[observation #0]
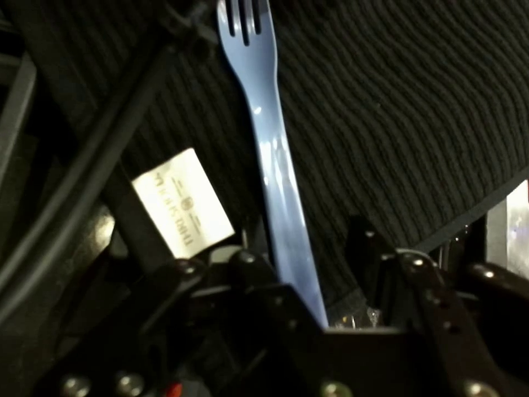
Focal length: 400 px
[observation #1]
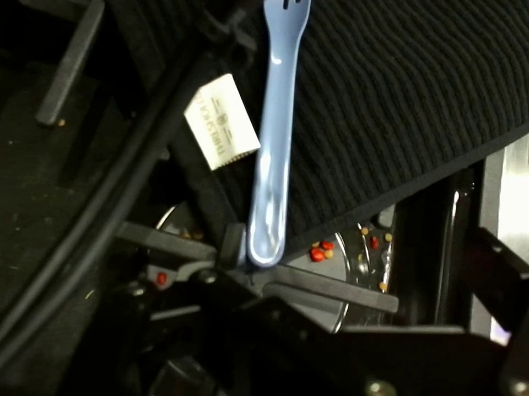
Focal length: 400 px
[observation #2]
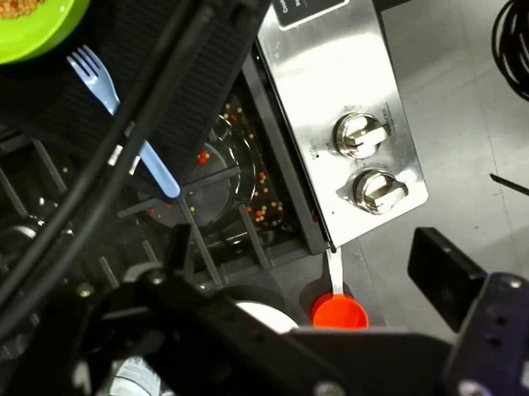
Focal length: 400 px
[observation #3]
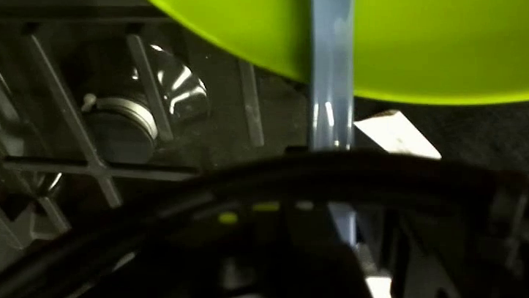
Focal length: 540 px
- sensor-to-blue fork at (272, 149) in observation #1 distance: 0.198 metres
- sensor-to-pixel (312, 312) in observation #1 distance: 0.221 metres
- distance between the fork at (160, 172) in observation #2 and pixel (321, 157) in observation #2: 0.180 metres
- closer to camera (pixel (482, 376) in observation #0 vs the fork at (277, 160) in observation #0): pixel (482, 376) in observation #0
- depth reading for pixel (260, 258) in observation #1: 0.186 metres
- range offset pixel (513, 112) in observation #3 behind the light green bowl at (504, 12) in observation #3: 0.101 metres
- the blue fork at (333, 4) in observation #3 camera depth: 0.154 metres
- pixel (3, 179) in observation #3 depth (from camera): 0.430 metres
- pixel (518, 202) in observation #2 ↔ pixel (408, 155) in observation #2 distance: 1.314 metres
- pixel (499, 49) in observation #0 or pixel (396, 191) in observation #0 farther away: pixel (499, 49) in observation #0
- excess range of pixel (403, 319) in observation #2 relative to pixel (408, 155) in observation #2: 1.192 metres
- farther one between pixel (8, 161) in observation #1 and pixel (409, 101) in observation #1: pixel (8, 161) in observation #1
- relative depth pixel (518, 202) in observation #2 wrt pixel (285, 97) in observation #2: 1.135 metres
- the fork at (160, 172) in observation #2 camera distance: 0.416 metres
